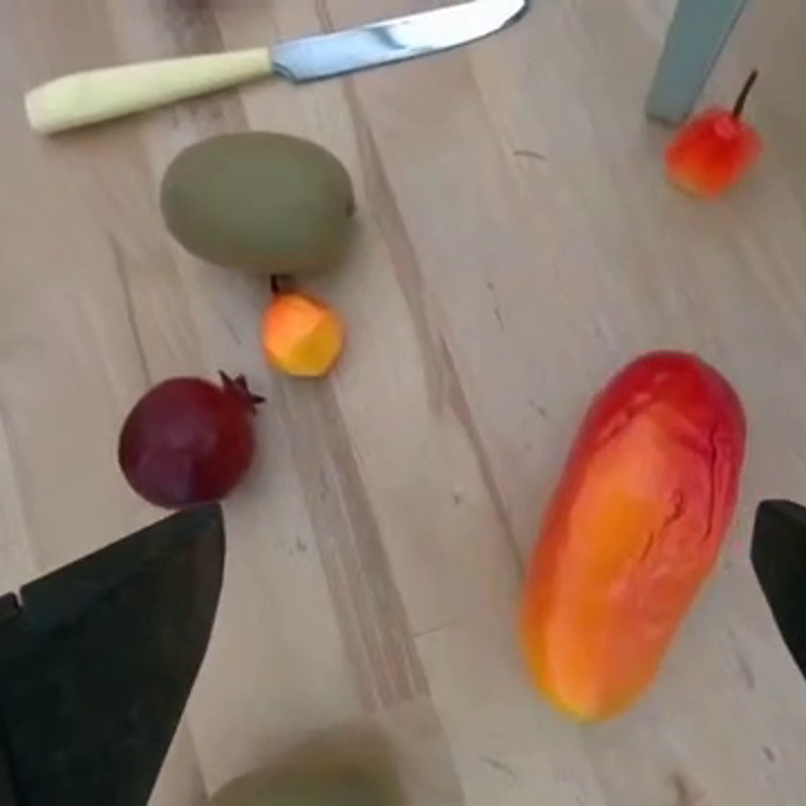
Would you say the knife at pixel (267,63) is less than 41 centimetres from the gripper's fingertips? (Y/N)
Y

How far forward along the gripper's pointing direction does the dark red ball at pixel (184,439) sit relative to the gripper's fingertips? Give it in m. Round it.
roughly 0.13 metres

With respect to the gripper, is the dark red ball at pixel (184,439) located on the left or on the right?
left

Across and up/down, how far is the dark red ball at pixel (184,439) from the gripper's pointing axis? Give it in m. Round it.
0.09 metres left; 0.04 metres down

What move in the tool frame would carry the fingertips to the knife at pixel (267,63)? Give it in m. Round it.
0.07 metres left; 0.08 metres up; 0.24 metres forward

